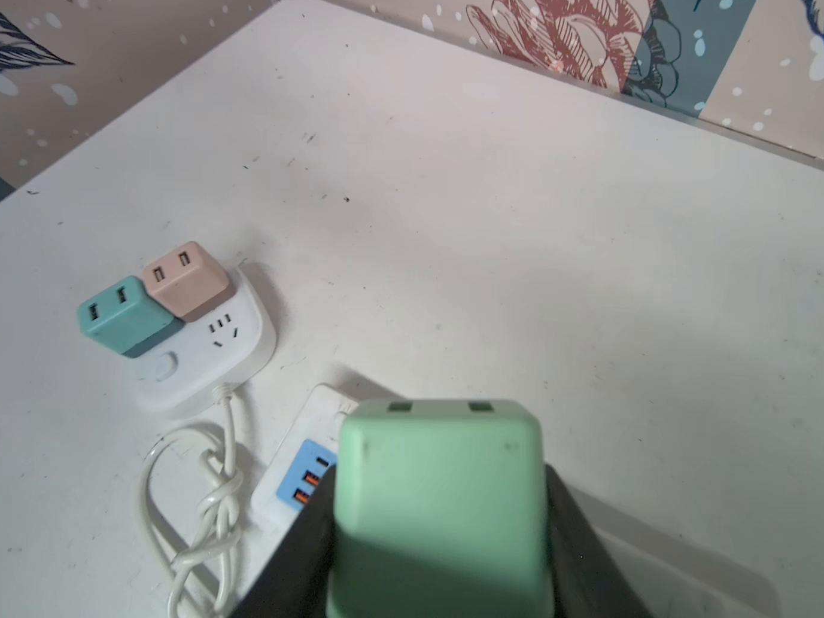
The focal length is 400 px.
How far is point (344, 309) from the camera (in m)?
0.336
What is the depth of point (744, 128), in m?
0.438
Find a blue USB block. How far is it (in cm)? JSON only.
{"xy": [125, 321], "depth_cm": 26.6}
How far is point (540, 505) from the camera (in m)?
0.074
